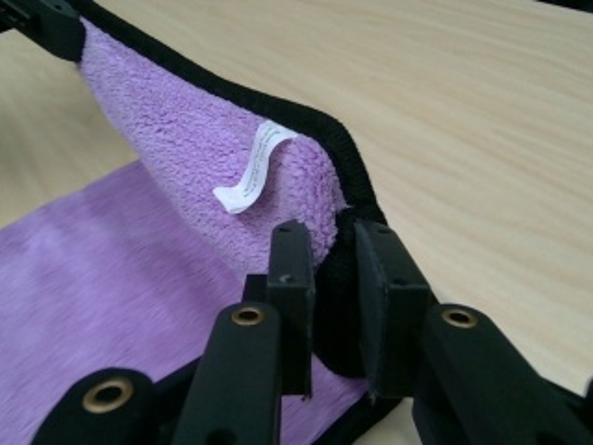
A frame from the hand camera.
<question>Range to point x=30, y=45 (centimeters)?</question>
<answer>41.2 centimetres</answer>
<question>Of point x=328, y=36 and the white label near x=252, y=169, which one is farther from the camera?</question>
<answer>Point x=328, y=36</answer>
<question>which one closer to camera, point x=451, y=34 or point x=82, y=305?</question>
<answer>Point x=82, y=305</answer>
<question>What's the distance to point x=50, y=267 from the camera position (centimeters)?</question>
<answer>21.4 centimetres</answer>
